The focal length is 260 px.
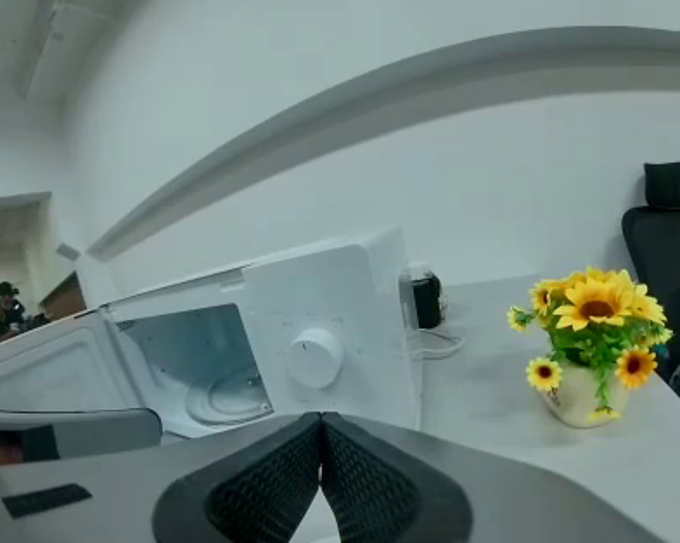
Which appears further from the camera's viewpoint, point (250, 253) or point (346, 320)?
point (250, 253)

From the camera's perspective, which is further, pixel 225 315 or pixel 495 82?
pixel 495 82

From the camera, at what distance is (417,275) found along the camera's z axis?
59.8 cm

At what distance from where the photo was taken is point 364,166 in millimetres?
921

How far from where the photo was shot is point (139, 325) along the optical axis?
37.1 cm

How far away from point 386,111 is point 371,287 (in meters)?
0.908

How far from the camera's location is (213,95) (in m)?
0.914

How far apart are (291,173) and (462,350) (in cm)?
89.9

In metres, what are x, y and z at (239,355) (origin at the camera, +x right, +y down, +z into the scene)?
(-0.231, 0.194, 0.561)

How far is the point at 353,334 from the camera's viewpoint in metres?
0.168

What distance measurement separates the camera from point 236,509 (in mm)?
49

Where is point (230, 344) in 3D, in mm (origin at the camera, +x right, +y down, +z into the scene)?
(-258, 175, 576)

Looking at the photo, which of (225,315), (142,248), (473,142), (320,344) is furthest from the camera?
(142,248)

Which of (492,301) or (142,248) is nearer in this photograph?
(492,301)

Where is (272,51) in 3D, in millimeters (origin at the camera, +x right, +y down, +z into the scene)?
(-236, -815, 784)

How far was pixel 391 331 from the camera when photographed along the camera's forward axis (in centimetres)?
17.4

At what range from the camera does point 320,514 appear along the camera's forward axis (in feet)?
0.678

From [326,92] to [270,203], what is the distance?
0.509 metres

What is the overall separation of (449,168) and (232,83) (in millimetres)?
886

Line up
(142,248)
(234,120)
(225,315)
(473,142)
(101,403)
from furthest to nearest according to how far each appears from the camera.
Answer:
1. (142,248)
2. (234,120)
3. (473,142)
4. (225,315)
5. (101,403)

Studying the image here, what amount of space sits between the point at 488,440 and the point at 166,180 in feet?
4.939

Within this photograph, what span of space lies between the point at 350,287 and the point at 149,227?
6.001ft

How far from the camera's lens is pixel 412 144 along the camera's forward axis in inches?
33.21
